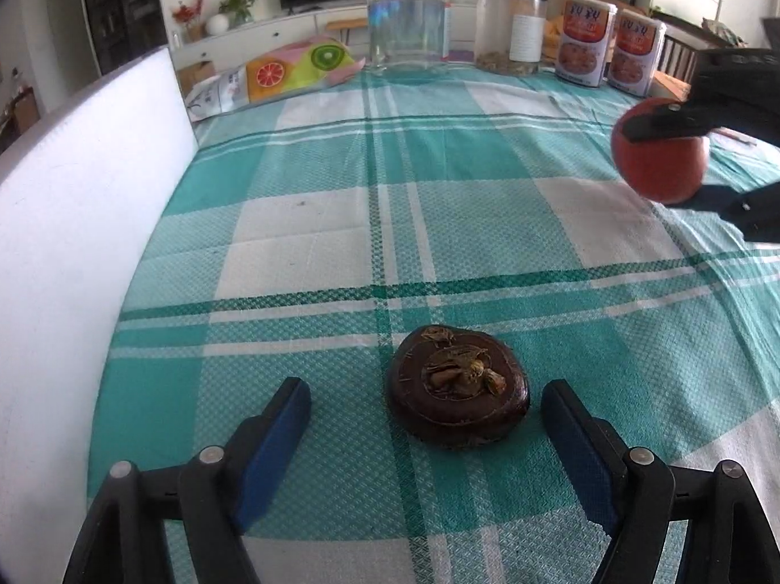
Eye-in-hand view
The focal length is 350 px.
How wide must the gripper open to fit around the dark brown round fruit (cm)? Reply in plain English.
Approximately 4.5 cm.

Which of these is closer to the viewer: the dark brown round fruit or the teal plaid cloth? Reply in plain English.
The dark brown round fruit.

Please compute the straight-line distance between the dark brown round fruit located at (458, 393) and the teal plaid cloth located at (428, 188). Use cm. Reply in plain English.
Best guess: 12.9 cm.

